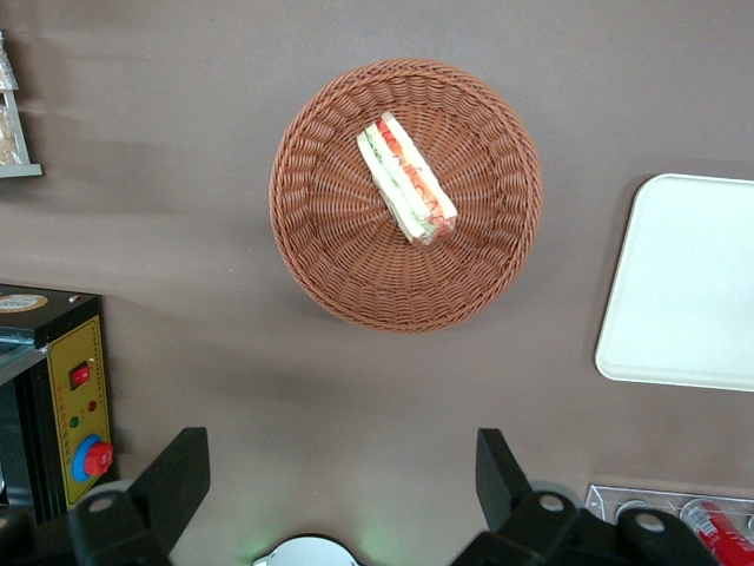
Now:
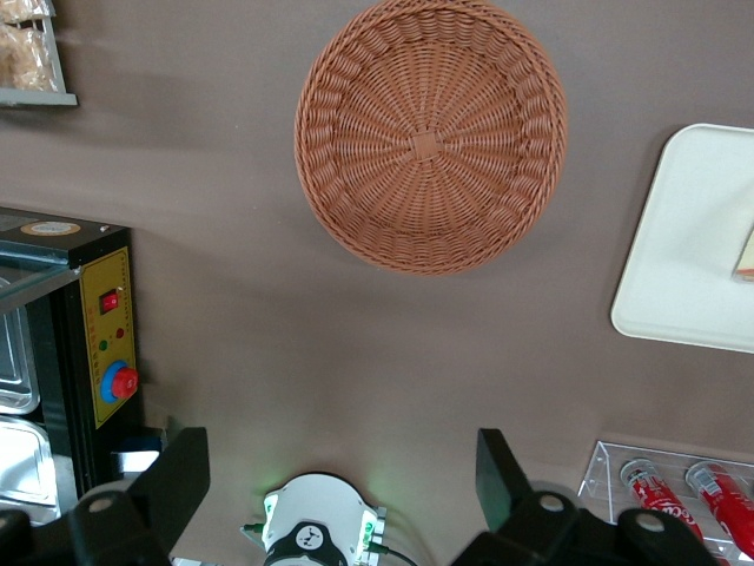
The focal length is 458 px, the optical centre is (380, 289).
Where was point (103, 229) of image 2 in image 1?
[72, 300]
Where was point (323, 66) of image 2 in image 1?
[296, 132]
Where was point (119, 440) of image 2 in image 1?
hidden
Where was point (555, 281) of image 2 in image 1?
[538, 329]
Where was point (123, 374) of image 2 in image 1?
[96, 450]
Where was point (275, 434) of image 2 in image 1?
[261, 498]
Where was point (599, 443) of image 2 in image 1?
[591, 487]
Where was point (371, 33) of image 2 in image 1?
[343, 99]
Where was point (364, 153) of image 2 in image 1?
[341, 213]
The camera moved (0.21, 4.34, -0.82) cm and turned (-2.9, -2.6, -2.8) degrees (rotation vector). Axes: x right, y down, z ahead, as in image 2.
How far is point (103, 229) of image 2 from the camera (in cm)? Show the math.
Match in image 1: (72, 300)
Lens distortion: small
Without the rotation = (72, 300) rotated by (2.9, 2.6, 2.8) degrees = (101, 263)
Parallax in y = 263 − 229 = 34 px
Pixels from centre = 263 − 289 = -26 px
Depth = (focal length × move down − pixels from centre × move ahead) / parallax = (458 × 4.34 − (-26) × (-0.82)) / 34 = (1987.72 − 21.32) / 34 = 1966.4 / 34 = 57.8 cm
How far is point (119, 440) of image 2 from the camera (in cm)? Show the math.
Match in image 1: hidden, so can't triangulate
Depth by eye ≈ 66.5 cm
